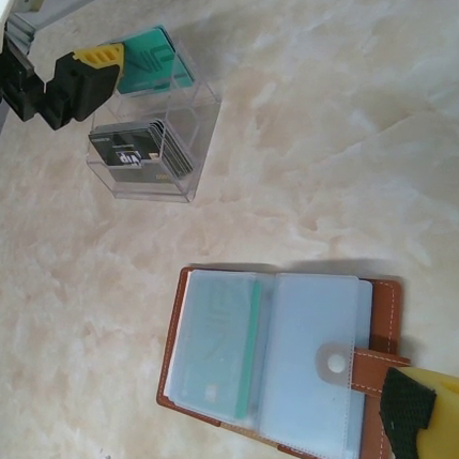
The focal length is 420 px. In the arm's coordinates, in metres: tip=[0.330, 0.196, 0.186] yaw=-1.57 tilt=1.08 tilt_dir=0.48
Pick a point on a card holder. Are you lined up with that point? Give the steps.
Card holder: pixel (370, 364)
Spot straight below the gripper: (402, 410)
Gap right in the picture ≈ -0.006 m
Gap up in the picture ≈ 0.022 m
Picture right, in the arm's axes = (cos(yaw), sin(yaw)) = (cos(-1.57), sin(-1.57)) = (0.001, -1.000)
Picture up, in the arm's axes = (-sin(yaw), cos(yaw)) = (1.000, 0.001)
Move = gap right · picture right + gap up · picture up = -0.006 · (0.001, -1.000) + 0.022 · (1.000, 0.001) = (0.022, 0.006) m
New position = tip + move = (0.330, 0.196) + (0.022, 0.006) = (0.352, 0.202) m
Length of the move = √(0.022² + 0.006²) = 0.023 m
Lined up (within 0.02 m)? 0.023 ≥ 0.02, so no
